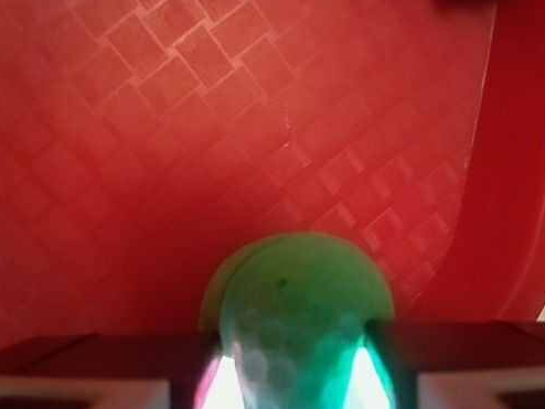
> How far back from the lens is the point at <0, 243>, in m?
0.066
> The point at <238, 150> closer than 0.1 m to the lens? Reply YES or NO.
YES.
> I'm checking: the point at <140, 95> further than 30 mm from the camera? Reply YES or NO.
YES.
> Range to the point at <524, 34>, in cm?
7.1
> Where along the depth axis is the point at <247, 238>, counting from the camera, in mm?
74
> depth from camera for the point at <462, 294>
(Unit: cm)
8.0
